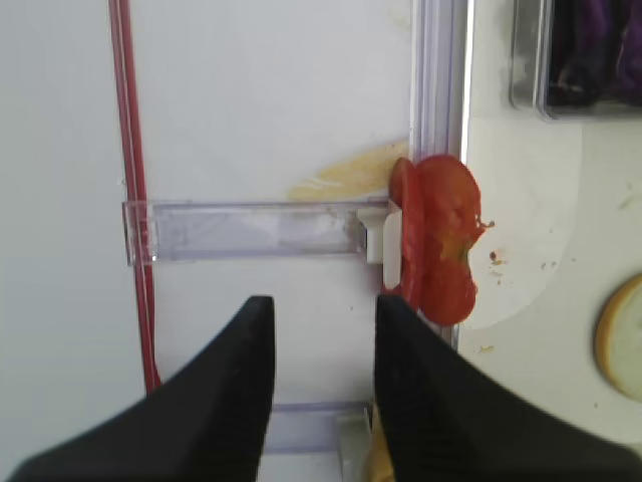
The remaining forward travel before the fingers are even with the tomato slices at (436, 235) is 12.9 cm.
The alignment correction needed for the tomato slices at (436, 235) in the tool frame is 5.9 cm to the right and 3.1 cm down.
